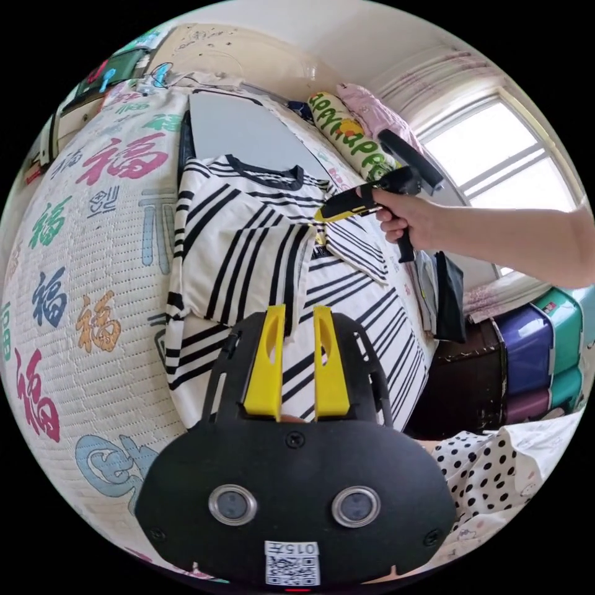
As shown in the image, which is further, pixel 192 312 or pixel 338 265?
pixel 338 265

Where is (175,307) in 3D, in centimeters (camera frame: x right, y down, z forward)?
(-10.4, 0.4, 12.3)

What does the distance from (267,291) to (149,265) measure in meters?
0.132

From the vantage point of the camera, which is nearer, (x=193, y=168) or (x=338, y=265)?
(x=193, y=168)

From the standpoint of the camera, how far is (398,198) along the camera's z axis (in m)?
0.171

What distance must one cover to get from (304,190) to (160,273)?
0.992ft

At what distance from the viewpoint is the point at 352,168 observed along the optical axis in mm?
778

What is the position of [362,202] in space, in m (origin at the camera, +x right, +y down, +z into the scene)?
(0.081, -0.129, 0.197)

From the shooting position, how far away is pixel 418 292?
0.543 meters

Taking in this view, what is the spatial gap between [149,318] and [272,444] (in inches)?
6.12

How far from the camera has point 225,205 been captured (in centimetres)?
18.9

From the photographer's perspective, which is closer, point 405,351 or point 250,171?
point 250,171

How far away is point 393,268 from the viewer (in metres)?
0.491

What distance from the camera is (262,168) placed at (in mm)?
271

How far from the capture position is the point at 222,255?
16.9 cm

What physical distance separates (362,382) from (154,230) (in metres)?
0.239

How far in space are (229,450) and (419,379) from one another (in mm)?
473

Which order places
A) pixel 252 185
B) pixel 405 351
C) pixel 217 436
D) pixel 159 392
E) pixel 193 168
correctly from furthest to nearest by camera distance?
pixel 405 351
pixel 252 185
pixel 193 168
pixel 159 392
pixel 217 436

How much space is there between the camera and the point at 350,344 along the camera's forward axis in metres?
0.087

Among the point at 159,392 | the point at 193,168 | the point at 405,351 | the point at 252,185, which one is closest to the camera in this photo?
the point at 159,392

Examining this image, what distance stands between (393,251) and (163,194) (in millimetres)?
646

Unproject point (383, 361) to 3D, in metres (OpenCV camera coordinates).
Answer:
(0.150, 0.105, 0.281)

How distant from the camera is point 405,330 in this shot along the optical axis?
14.55 inches
